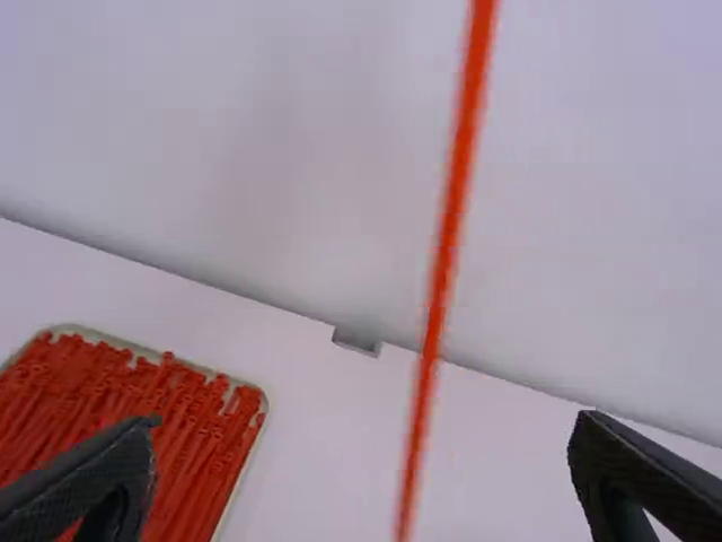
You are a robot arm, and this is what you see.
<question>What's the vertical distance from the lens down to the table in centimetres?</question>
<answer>Approximately 41.5 cm</answer>
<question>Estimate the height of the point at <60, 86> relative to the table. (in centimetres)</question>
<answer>Approximately 20.6 cm</answer>
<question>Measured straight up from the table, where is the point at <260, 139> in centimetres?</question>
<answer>Approximately 21.9 cm</answer>
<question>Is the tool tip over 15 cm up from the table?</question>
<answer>Yes</answer>
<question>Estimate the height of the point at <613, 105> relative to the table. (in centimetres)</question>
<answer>Approximately 36.2 cm</answer>
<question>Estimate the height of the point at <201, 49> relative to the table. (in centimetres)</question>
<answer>Approximately 29.3 cm</answer>
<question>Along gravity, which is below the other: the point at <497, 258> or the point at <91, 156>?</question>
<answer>The point at <91, 156></answer>
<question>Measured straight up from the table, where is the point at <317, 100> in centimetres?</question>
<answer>Approximately 28.0 cm</answer>
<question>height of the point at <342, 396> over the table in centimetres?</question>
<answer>Approximately 0.0 cm</answer>
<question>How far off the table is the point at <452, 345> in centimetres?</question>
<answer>Approximately 1.9 cm</answer>
